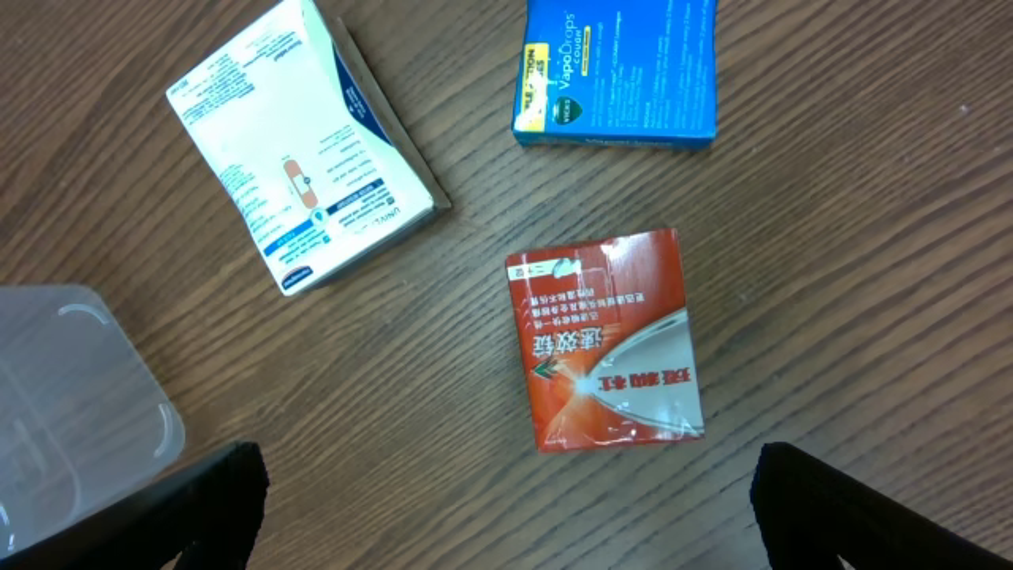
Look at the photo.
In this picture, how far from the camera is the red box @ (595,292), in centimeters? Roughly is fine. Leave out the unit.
21
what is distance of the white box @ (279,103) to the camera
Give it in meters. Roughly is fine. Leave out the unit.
0.22
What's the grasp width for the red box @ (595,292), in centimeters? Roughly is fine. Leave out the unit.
7
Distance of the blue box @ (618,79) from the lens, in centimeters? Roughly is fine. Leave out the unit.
20
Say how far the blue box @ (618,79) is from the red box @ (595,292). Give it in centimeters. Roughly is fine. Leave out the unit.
9
